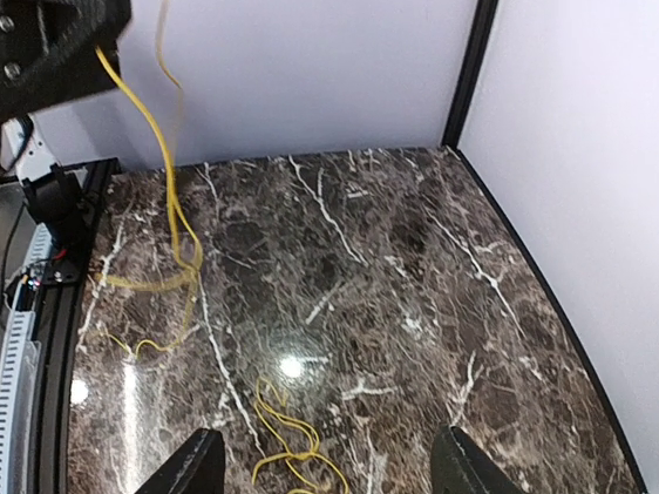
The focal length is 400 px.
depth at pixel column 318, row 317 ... 52.8 cm.
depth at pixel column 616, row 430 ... 43.1 cm.
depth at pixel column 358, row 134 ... 82.6 cm.
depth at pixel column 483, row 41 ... 68.1 cm.
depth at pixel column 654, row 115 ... 36.6 cm.
